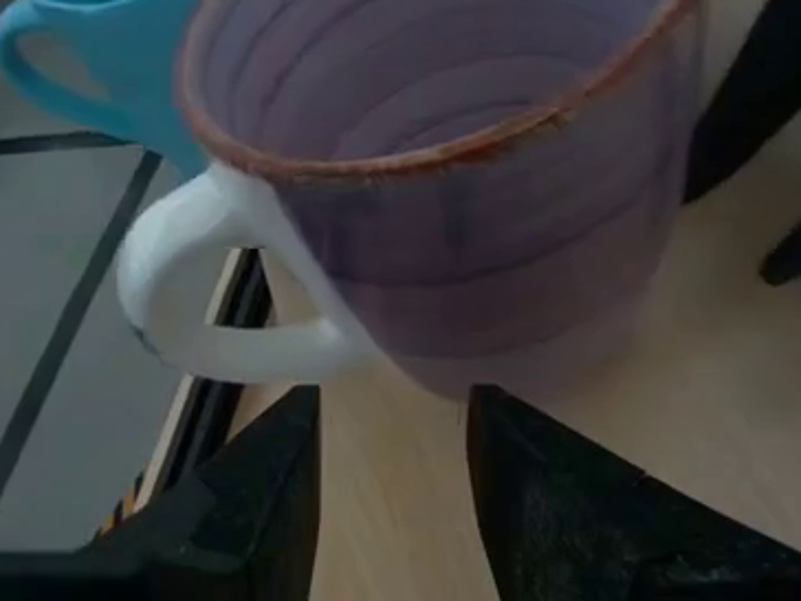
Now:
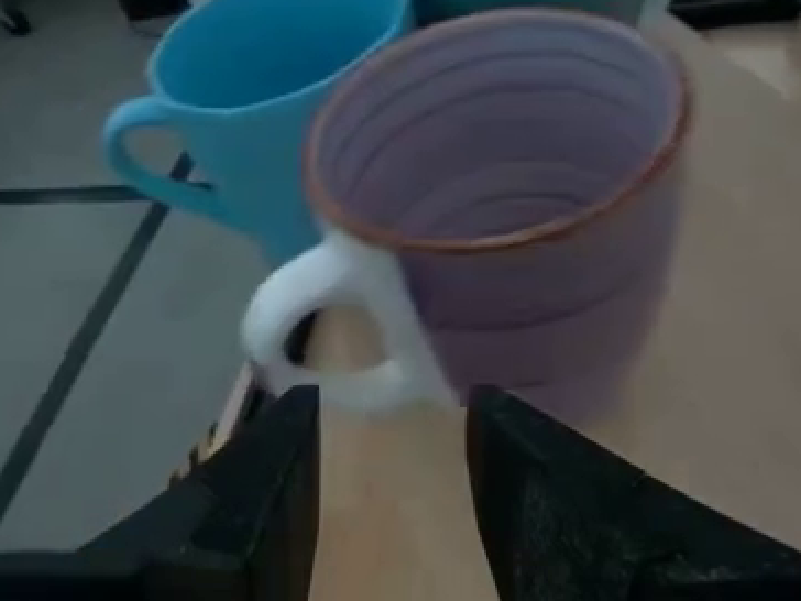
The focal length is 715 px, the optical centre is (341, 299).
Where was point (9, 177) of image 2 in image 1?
[2, 126]
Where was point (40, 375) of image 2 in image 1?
[43, 327]
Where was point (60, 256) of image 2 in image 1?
[57, 205]
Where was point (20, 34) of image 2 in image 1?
out of view
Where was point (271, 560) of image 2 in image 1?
on the gripper
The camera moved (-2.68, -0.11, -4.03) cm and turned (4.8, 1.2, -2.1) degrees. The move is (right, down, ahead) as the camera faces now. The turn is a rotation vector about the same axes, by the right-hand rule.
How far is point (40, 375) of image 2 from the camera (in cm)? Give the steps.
Match in image 1: (43, 327)
Lens distortion: small
Without the rotation = (43, 327) rotated by (-4.8, -1.2, 2.1) degrees = (21, 376)
Disparity in x = 21 − 40 = -19 px
Pixels from centre = 21 − 341 = -320 px
Depth = (focal length × move right − pixels from centre × move ahead) ÷ disparity = (715 × (-2.68) − (-320) × (-4.03)) ÷ (-19) = (-1916.2 − 1289.6) ÷ (-19) = -3205.8 ÷ (-19) = 168.7 cm
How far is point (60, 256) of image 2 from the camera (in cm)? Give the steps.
Match in image 1: (57, 205)
Lens distortion: small
Without the rotation = (57, 205) rotated by (-4.8, -1.2, 2.1) degrees = (44, 254)
Disparity in x = 44 − 60 = -16 px
Pixels from centre = 44 − 341 = -297 px
Depth = (focal length × move right − pixels from centre × move ahead) ÷ disparity = (715 × (-2.68) − (-297) × (-4.03)) ÷ (-16) = (-1916.2 − 1196.91) ÷ (-16) = -3113.11 ÷ (-16) = 194.6 cm
